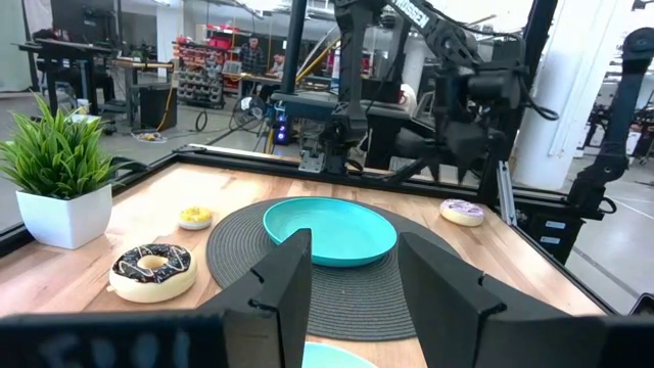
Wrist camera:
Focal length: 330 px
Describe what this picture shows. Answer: A robot gripper is over a wooden table set with toy-like donuts, a teal plate on a round grey mat and a potted plant, with robot arms and a workshop behind.
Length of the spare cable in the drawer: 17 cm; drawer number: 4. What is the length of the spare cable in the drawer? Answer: 17 cm
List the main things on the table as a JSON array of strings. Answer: ["potted green plant", "chocolate donut", "yellow donut", "purple donut", "teal plate", "round grey mat"]
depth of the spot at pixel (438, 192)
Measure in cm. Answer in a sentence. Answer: The distance from the camera to the spot at pixel (438, 192) is 79.9 centimeters.
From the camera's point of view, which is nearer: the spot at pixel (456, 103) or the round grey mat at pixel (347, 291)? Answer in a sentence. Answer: Between the round grey mat at pixel (347, 291) and the spot at pixel (456, 103), the nearer to the camera turns out to be the round grey mat at pixel (347, 291).
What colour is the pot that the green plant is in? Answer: The plant's pot is white.
